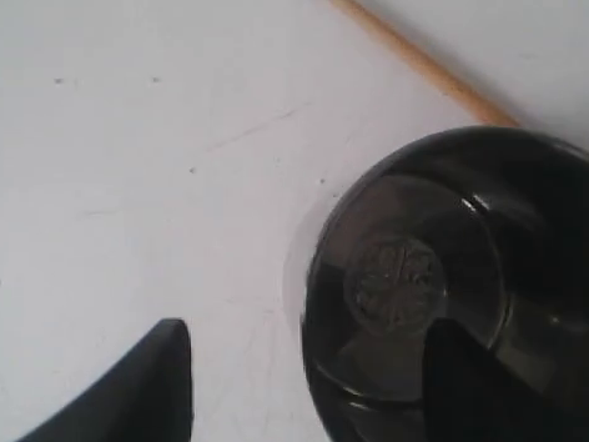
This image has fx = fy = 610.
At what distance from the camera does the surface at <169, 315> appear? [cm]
20.0 cm
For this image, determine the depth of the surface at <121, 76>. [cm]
20.1 cm
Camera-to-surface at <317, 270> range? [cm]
20.1 cm
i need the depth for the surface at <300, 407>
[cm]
20.3 cm
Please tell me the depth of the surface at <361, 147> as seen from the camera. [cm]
20.8 cm
